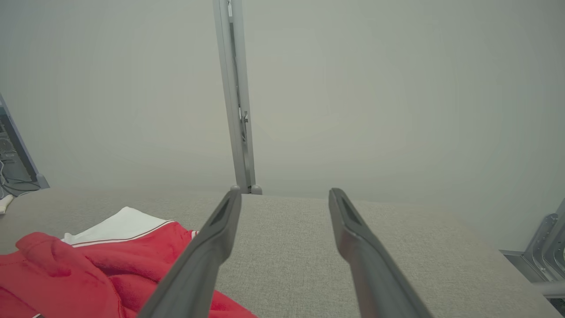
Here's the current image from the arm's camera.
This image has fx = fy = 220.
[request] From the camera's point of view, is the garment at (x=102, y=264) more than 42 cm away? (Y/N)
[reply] N
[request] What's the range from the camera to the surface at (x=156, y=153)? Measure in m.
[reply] 0.80 m
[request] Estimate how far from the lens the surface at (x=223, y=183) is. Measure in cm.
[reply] 80 cm
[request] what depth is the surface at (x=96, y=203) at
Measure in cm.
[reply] 46 cm
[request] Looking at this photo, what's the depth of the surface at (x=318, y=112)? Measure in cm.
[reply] 65 cm
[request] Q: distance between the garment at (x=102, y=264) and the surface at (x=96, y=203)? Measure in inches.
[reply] 11 in
